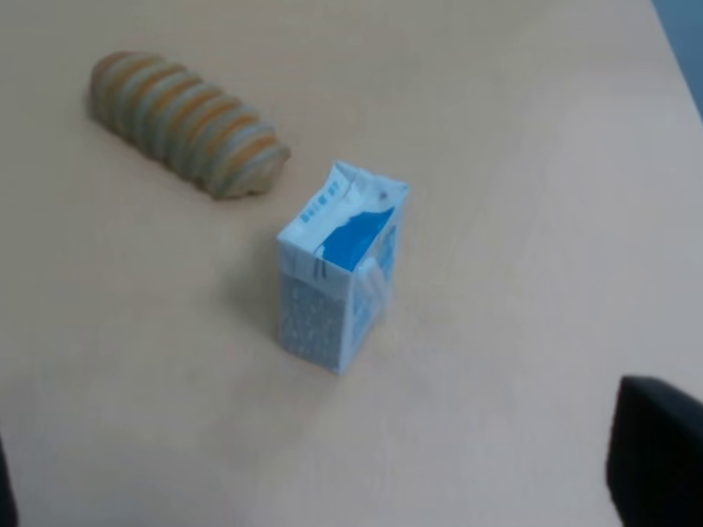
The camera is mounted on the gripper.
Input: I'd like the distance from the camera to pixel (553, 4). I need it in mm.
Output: about 593 mm
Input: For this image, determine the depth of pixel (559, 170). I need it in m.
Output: about 0.491 m
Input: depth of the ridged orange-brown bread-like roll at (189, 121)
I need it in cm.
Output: about 44.0 cm
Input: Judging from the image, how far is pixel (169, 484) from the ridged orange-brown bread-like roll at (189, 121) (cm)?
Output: about 20.9 cm
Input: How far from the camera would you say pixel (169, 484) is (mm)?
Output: about 361 mm
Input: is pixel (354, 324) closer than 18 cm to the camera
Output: no
